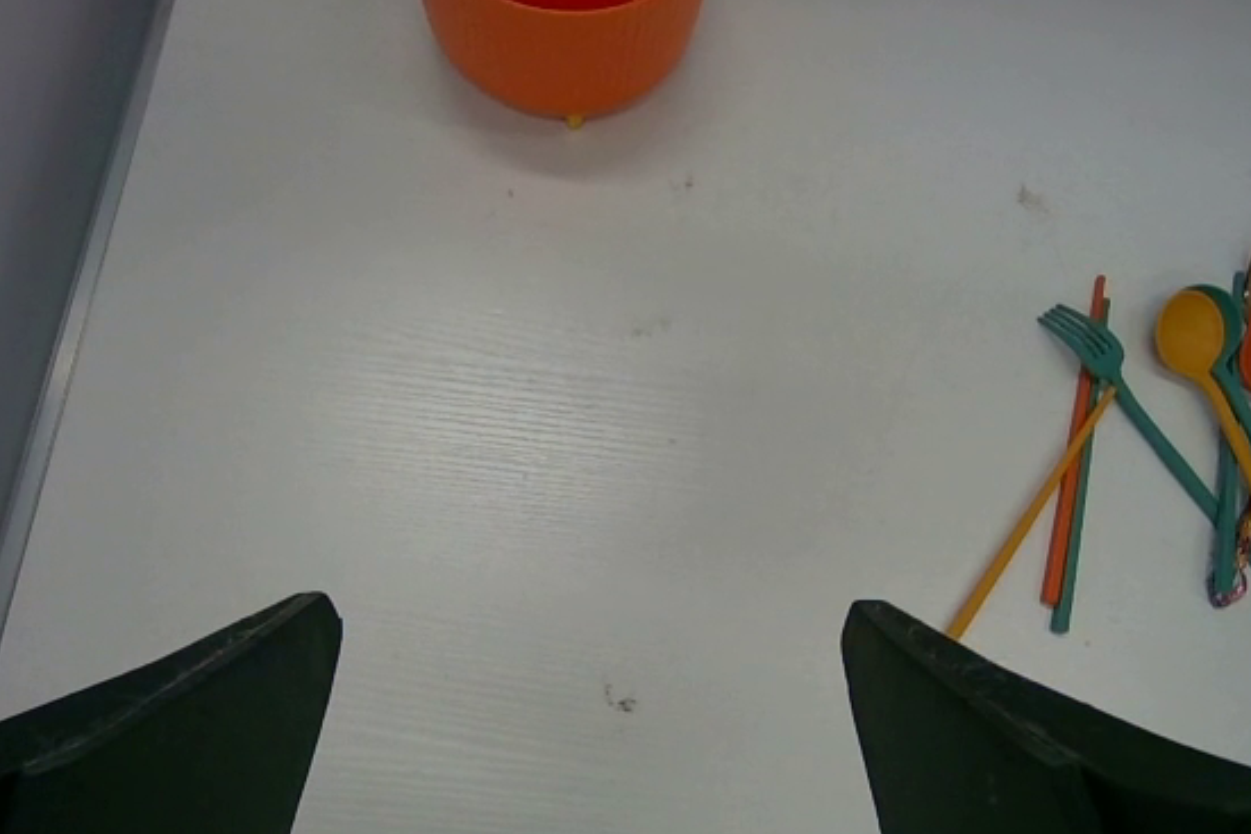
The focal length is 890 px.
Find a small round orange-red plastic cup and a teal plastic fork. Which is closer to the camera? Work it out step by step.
Small round orange-red plastic cup: at (568, 35), depth ~ 38.9 cm
Teal plastic fork: at (1093, 342), depth ~ 46.2 cm
Depths: 38.9 < 46.2
Answer: small round orange-red plastic cup
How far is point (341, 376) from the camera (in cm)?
43.7
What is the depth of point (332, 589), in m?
0.415
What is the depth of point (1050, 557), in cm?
44.4
